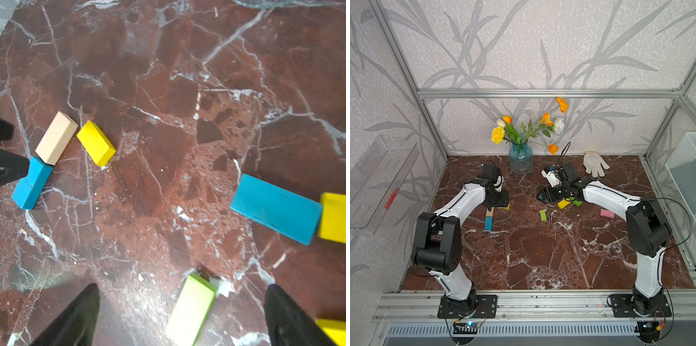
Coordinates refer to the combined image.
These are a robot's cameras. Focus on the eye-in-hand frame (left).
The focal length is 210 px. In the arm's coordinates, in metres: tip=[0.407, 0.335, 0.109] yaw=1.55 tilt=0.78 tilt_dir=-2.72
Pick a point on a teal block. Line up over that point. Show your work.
Teal block: at (275, 208)
Spot straight below the gripper: (226, 259)
Error right in the picture ≈ 0.042 m
Error up in the picture ≈ 0.039 m
Picture right, in the arm's axes = (cos(yaw), sin(yaw)) = (cos(1.55), sin(1.55)) = (0.021, 1.000)
Picture up, in the arm's axes = (-sin(yaw), cos(yaw)) = (-1.000, 0.021)
Move = error right · picture right + error up · picture up = 0.042 · (0.021, 1.000) + 0.039 · (-1.000, 0.021) = (-0.038, 0.043) m
Goal = tip + move = (0.407, 0.335) + (-0.038, 0.043) = (0.369, 0.378) m
Length of the move = √((-0.038)² + 0.043²) = 0.057 m
Lined up to begin with (within 0.02 m)? 0.057 ≥ 0.02, so no
